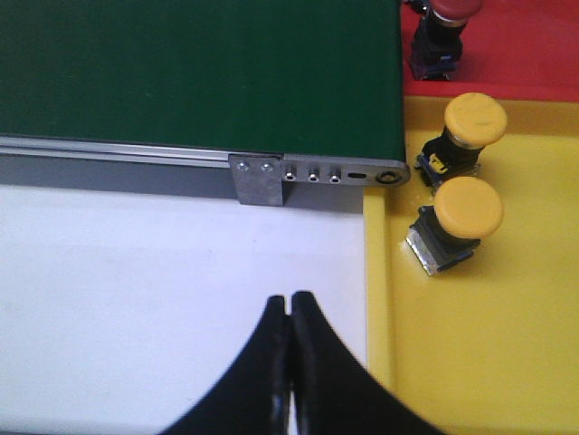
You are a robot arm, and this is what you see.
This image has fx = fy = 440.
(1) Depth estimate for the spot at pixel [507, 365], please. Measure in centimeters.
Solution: approx. 28.6 cm
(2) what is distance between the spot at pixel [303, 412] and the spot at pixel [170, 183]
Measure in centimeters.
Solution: approx. 28.8 cm
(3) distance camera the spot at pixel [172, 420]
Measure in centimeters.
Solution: approx. 27.7 cm
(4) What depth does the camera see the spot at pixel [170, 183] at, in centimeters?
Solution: approx. 34.4 cm
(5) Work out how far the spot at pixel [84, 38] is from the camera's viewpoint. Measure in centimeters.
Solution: approx. 31.3 cm
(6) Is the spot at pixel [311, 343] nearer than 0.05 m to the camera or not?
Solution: nope
